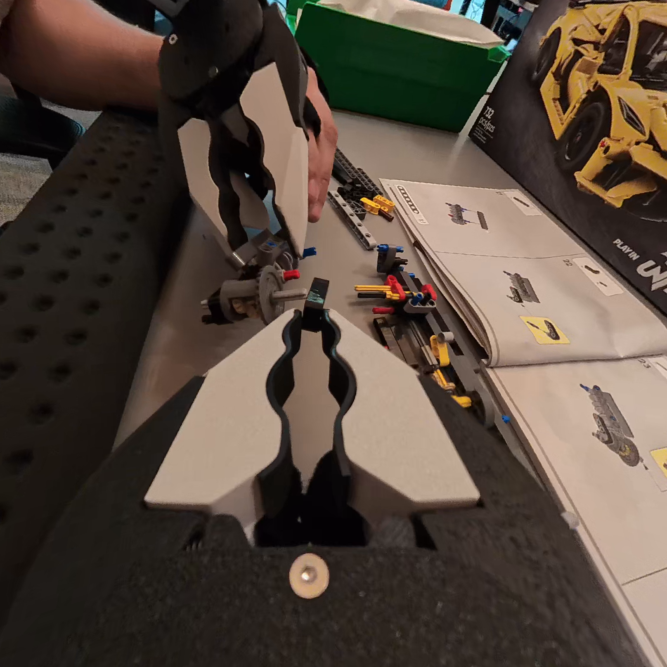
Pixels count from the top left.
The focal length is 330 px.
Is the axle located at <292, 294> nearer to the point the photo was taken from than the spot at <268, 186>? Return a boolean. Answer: true
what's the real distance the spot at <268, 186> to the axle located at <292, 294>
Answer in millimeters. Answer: roughly 137 millimeters
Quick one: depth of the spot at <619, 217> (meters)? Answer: roughly 0.383 meters
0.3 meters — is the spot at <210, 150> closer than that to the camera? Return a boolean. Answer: true
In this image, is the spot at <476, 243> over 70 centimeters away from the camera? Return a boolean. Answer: false
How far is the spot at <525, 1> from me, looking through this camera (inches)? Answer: roughly 99.1 inches
